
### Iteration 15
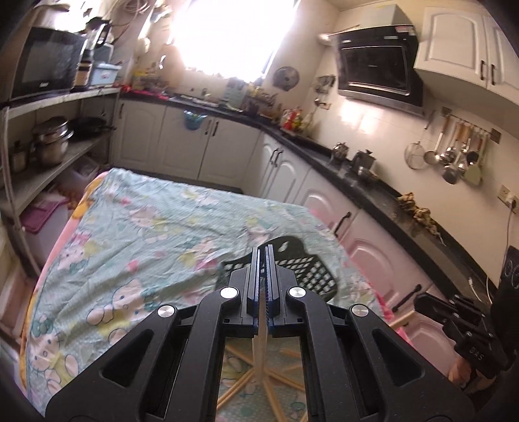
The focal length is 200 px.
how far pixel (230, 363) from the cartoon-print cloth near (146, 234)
30.2 centimetres
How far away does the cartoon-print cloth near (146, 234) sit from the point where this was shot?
37.6 centimetres
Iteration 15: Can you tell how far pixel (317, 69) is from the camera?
189.1 centimetres
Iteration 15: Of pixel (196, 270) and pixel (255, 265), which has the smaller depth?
Pixel (255, 265)

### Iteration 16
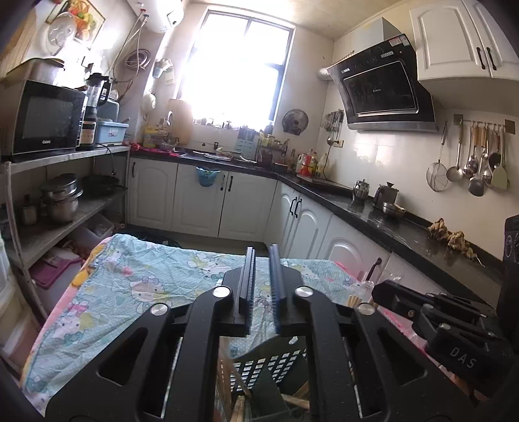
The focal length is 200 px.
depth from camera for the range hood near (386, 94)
96.7 centimetres
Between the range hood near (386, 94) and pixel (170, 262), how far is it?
146.9 centimetres
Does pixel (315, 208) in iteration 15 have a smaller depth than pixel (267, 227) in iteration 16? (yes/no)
Yes
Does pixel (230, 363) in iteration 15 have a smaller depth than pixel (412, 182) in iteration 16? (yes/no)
Yes
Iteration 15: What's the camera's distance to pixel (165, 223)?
42.7 centimetres
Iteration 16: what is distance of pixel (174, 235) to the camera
163.9 centimetres
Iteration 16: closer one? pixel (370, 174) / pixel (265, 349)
Pixel (265, 349)
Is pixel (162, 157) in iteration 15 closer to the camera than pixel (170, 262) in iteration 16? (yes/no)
No
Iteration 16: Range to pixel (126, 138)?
132.3 centimetres
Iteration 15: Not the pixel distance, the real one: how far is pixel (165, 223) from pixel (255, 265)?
38.9 centimetres
